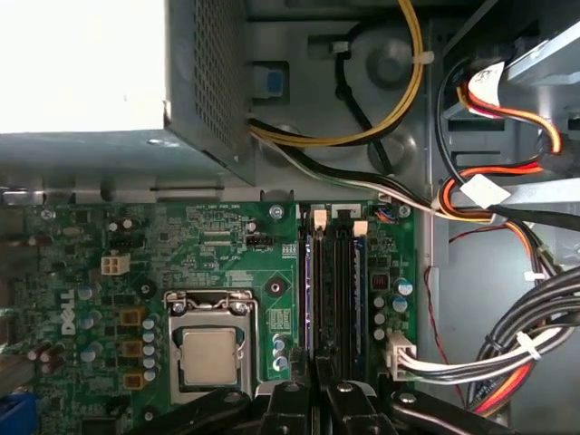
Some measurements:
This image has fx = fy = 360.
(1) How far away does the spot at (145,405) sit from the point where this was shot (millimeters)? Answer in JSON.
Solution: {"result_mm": 208}
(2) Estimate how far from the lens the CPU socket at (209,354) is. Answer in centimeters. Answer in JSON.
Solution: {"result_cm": 20.2}
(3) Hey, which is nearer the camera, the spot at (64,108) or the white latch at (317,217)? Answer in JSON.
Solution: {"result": "spot at (64,108)"}
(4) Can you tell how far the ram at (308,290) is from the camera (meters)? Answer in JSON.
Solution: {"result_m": 0.198}
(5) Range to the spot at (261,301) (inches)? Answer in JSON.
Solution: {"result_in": 8.1}
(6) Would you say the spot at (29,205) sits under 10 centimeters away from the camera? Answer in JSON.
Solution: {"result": false}
